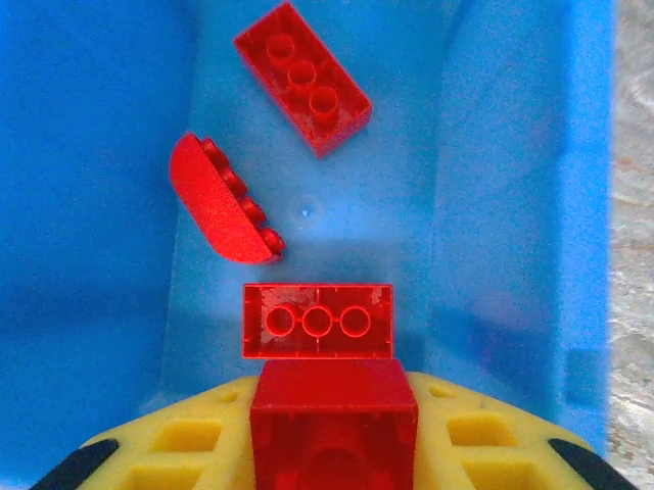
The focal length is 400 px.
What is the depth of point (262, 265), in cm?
19.4
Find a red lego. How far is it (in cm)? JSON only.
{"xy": [291, 321], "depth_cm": 16.8}
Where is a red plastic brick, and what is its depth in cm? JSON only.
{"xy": [280, 48], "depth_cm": 18.5}
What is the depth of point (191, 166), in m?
0.17
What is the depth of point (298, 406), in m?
0.07
